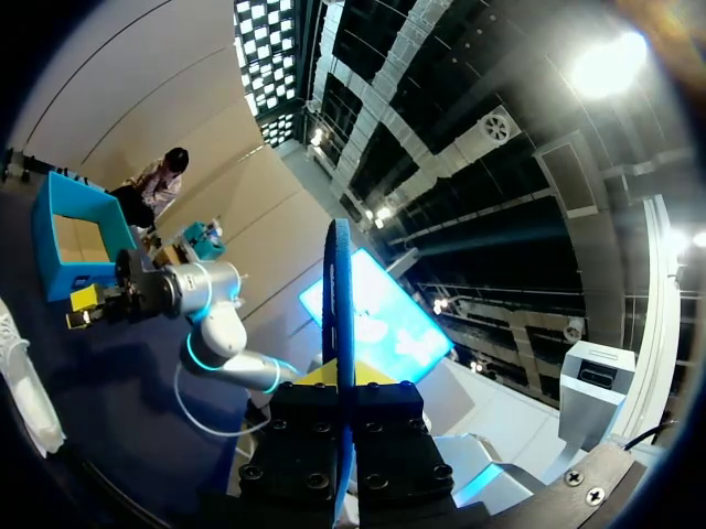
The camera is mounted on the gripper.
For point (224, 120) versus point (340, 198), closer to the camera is point (224, 120).
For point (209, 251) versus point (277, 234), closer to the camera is point (209, 251).
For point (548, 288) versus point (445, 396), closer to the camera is point (445, 396).
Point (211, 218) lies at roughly 212 cm from the camera.
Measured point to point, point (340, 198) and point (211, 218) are 716 cm apart.
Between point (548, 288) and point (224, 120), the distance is 661 cm.
